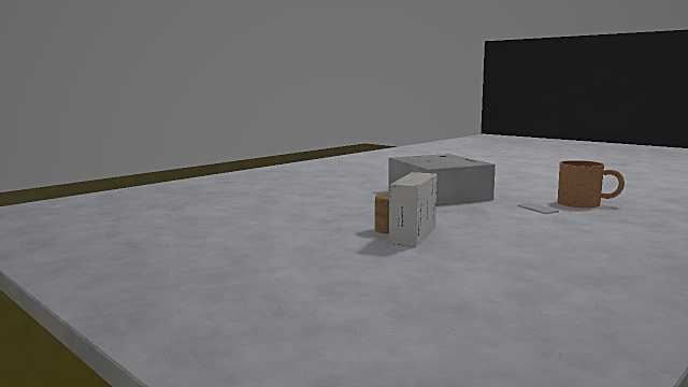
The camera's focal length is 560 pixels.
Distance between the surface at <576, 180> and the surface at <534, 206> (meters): 0.093
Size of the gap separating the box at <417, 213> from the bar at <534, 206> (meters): 0.230
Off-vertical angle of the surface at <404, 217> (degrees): 0
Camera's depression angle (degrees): 12
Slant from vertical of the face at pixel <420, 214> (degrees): 0
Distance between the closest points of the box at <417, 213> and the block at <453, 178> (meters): 0.140
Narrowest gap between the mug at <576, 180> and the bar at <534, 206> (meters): 0.050
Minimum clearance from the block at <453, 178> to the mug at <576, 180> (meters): 0.122
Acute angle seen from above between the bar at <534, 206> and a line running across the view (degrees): 64
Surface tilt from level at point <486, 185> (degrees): 90
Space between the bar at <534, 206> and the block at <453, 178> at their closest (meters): 0.062
